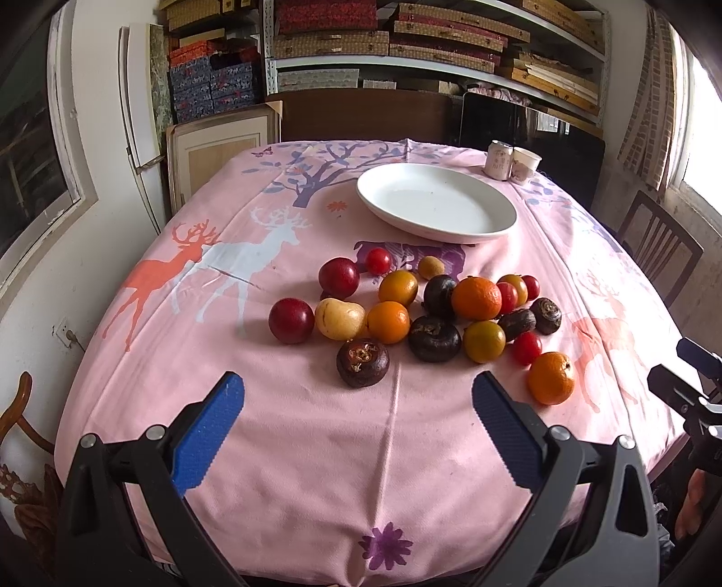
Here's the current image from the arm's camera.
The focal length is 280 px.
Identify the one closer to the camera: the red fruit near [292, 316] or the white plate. the red fruit
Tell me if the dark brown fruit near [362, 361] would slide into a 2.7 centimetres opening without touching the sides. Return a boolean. false
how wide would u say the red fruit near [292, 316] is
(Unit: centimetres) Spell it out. four centimetres
